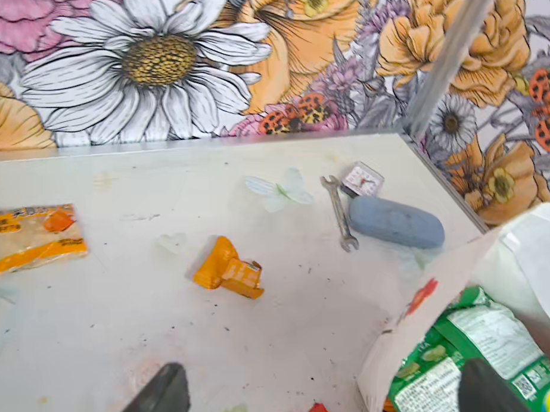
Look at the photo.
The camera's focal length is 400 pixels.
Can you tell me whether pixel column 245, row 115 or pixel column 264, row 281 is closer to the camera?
Pixel column 264, row 281
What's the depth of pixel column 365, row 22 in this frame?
669 mm
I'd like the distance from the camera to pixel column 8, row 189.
554 mm
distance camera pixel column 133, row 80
602 mm
